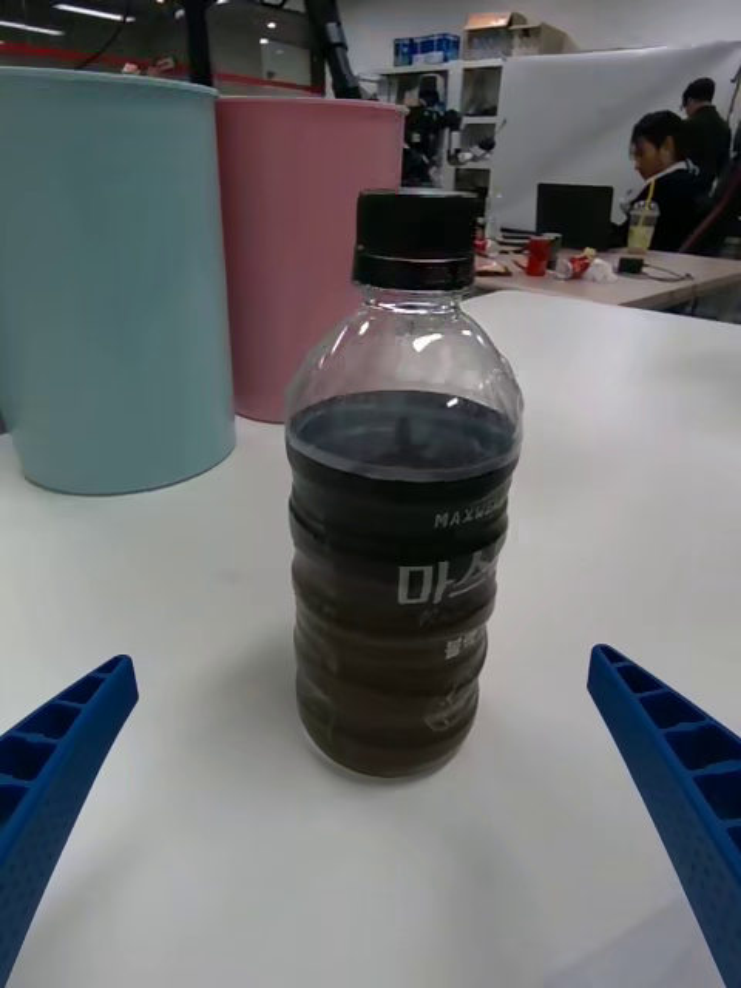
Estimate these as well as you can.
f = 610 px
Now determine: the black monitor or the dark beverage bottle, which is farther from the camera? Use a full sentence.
Seen from the camera, of the black monitor and the dark beverage bottle the further one is the black monitor.
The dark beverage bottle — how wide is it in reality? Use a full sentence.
The real-world width of the dark beverage bottle is close to 0.060 m.
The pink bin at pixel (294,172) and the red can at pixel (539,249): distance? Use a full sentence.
As the crow flies, the pink bin at pixel (294,172) to the red can at pixel (539,249) is 1.429 m.
